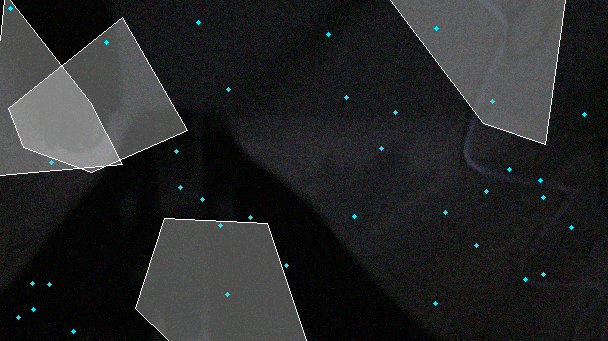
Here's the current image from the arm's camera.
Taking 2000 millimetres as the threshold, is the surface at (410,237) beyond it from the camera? no
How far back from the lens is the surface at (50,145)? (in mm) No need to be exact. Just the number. 685
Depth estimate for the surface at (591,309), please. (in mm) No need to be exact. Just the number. 1191
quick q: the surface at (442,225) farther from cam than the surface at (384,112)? yes
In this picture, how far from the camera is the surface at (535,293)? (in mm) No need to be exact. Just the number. 1127
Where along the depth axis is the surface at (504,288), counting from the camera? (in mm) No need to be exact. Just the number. 1102
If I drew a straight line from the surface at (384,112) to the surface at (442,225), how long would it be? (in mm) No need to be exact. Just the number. 262
